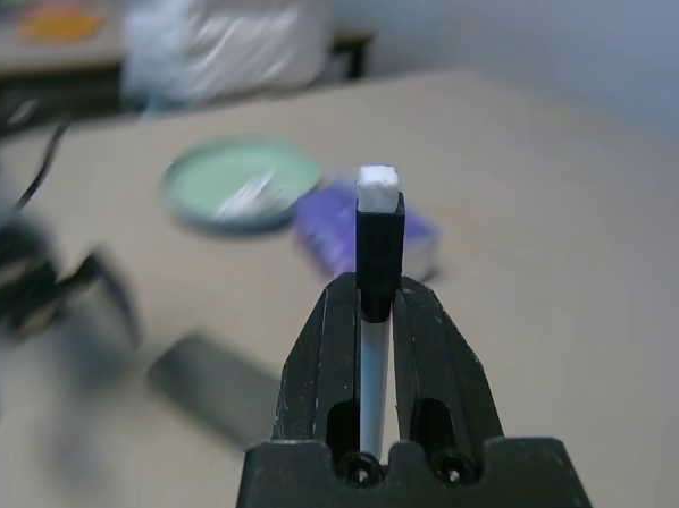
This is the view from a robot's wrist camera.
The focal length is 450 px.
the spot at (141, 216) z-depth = 50.7 cm
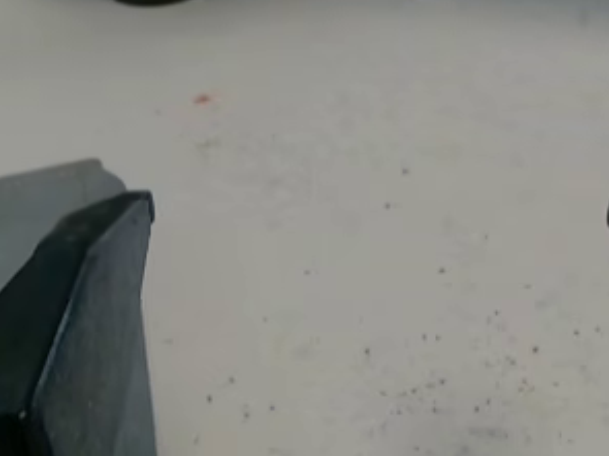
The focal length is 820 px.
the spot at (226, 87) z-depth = 31.9 cm
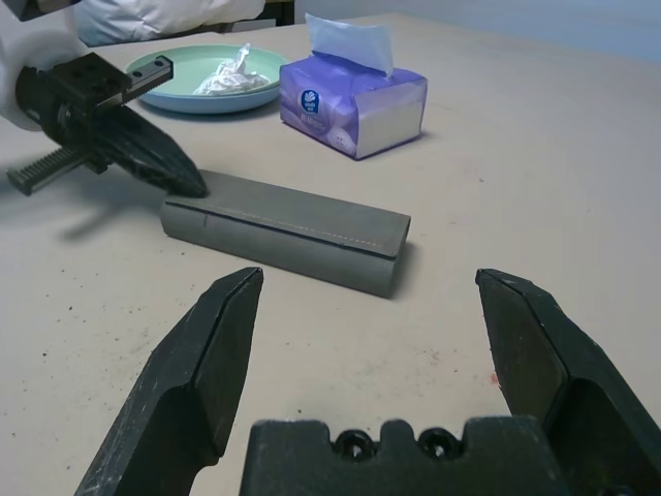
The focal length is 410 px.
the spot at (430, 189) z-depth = 33.8 cm
